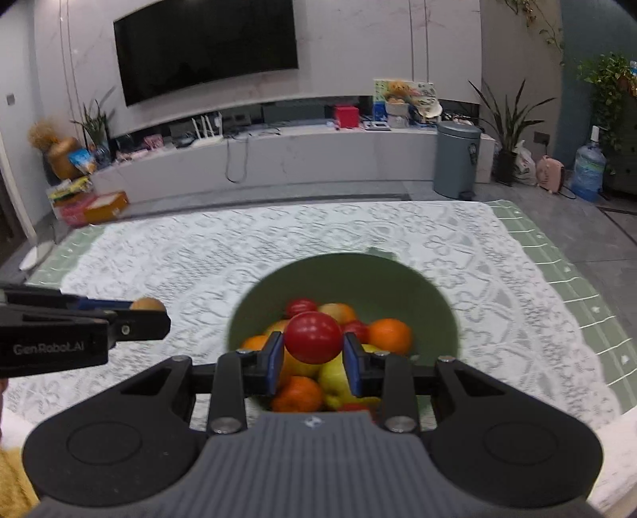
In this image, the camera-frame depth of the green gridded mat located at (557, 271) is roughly 0.38 metres.
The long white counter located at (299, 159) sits 1.68 metres from the camera.
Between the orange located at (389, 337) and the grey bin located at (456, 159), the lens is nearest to the orange.
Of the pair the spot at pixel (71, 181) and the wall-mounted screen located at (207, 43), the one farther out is the spot at pixel (71, 181).
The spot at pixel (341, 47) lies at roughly 1.45 metres from the camera.
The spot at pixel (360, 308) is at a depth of 0.33 metres.
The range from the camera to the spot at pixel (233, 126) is 1.77 metres.
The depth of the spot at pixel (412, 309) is 0.29 metres.
